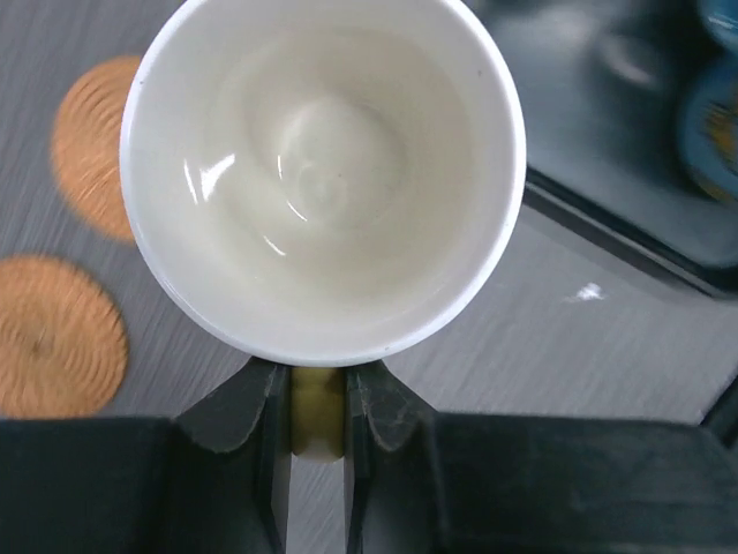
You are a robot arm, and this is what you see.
What distance separates the point at column 413, row 196 from the camera, in mm? Number only. 125
I want to know how far the point at column 571, row 242 is from the point at column 642, row 469. [mm] Number only. 275
closest to cam between the point at column 642, row 469 and the point at column 571, row 242? point at column 642, row 469
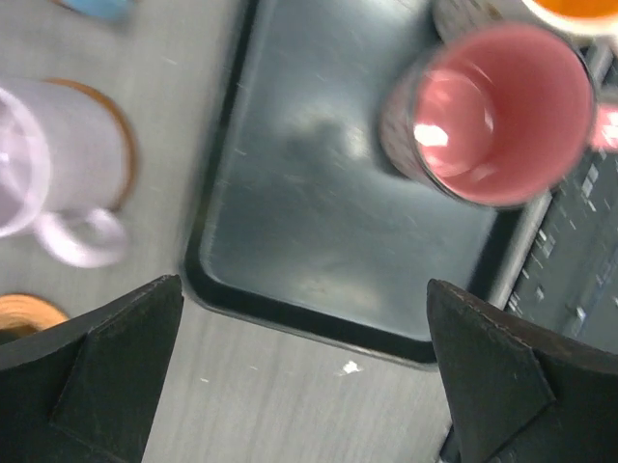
What distance separates the point at column 498, row 283 from the camera, in mm? Number only. 317
I want to know how far the point at column 154, row 227 is from the point at column 246, row 103. [mm] Number only. 122
